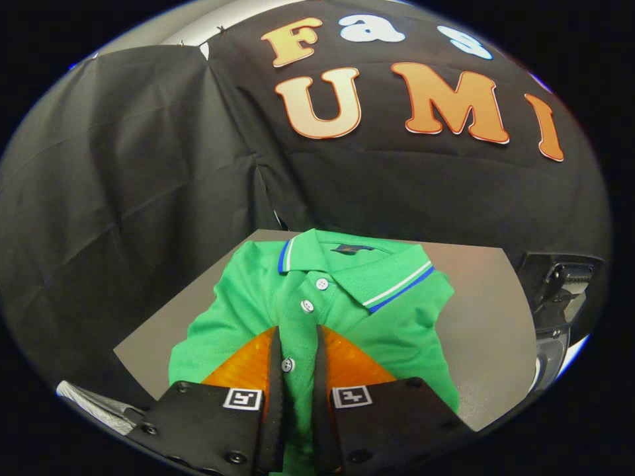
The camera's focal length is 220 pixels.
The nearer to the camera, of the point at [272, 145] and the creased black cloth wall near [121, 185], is the creased black cloth wall near [121, 185].
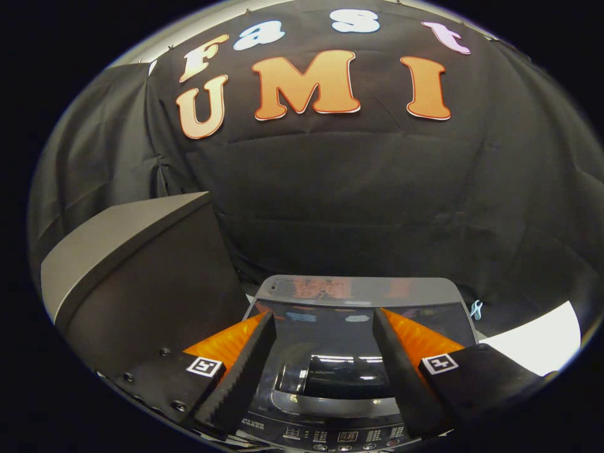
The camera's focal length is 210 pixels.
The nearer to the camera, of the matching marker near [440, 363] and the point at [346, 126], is the matching marker near [440, 363].
